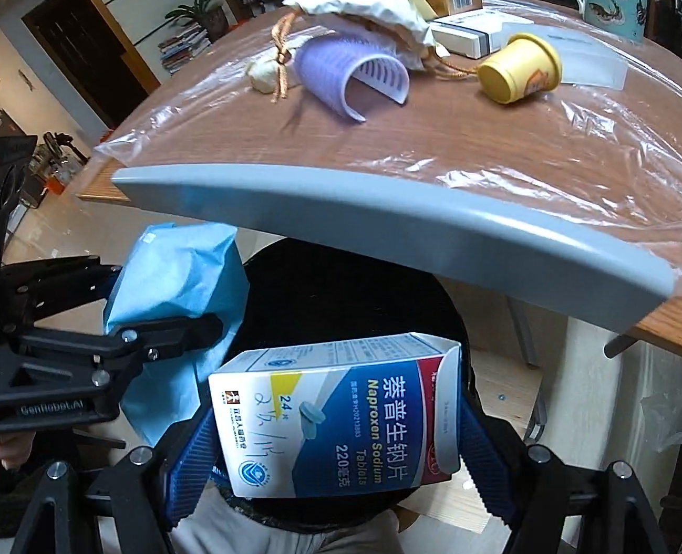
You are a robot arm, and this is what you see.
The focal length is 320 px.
Please determine how far apart point <127, 280> and point <483, 468> are. (in millimeters) A rough figure will do. Answer in JSON.
Answer: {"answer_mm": 155}
Point <483, 468> vs point <412, 50>: is the first one farther from the camera? Answer in JSON.
Answer: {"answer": false}
Tell me how far into the scene point <367, 203> sits, measured from the camera. (in millimeters) A rough figure will do. Answer in JSON.
Answer: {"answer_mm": 101}
Who's farther from the camera here, point <127, 280> or point <297, 511>? Answer in JSON.
Answer: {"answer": "point <297, 511>"}
What's the camera's distance to point <429, 118>? (in millimeters) A rough figure will do. Answer in JSON.
Answer: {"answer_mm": 140}
